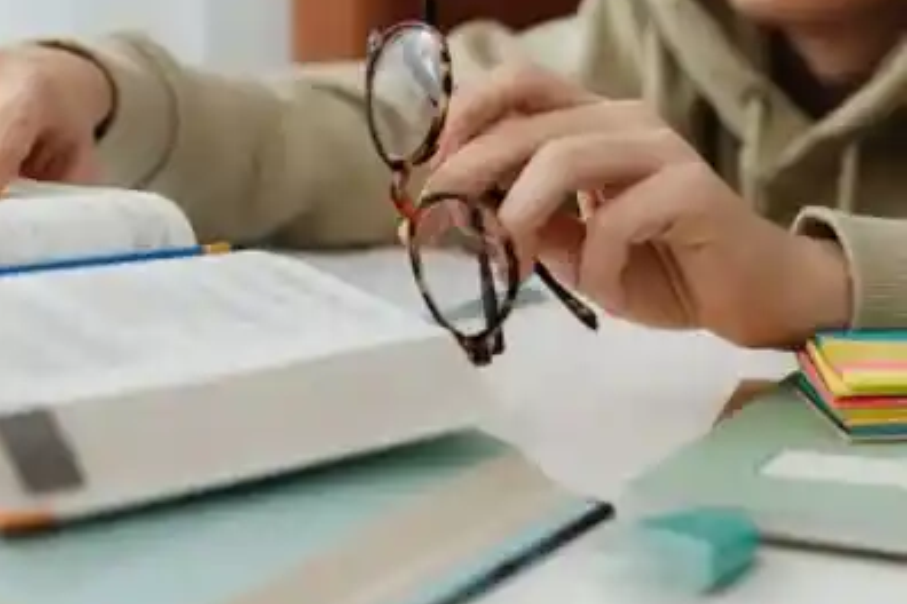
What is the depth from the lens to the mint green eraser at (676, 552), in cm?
108.3
